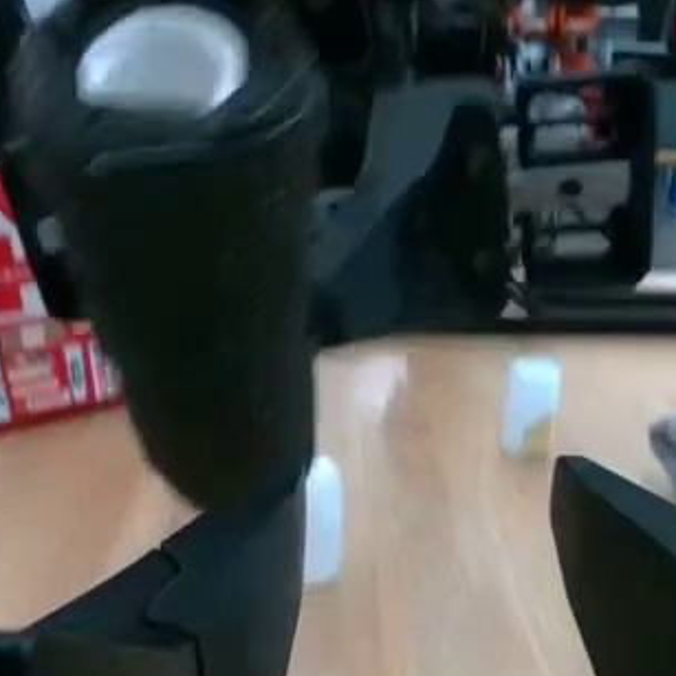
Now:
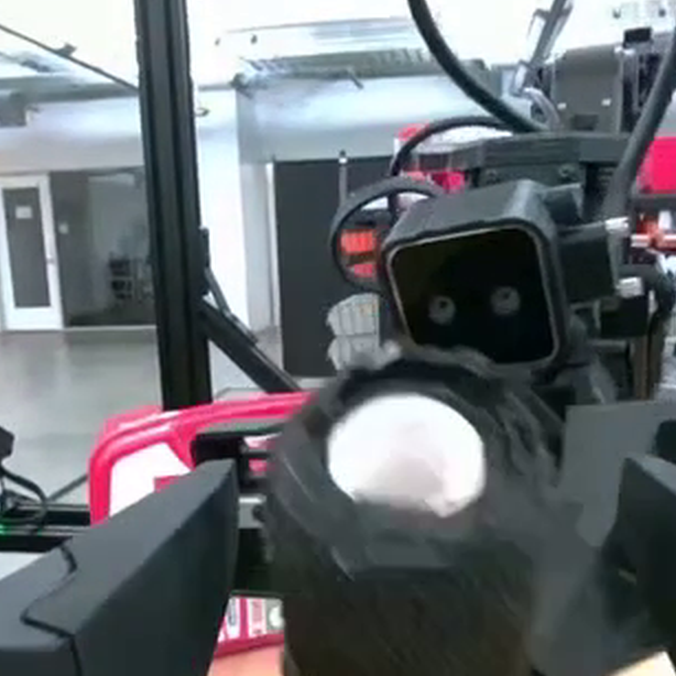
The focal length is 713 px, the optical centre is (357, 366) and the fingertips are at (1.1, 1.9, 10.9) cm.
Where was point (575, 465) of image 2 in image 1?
[376, 150]
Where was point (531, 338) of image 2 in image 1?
[347, 38]
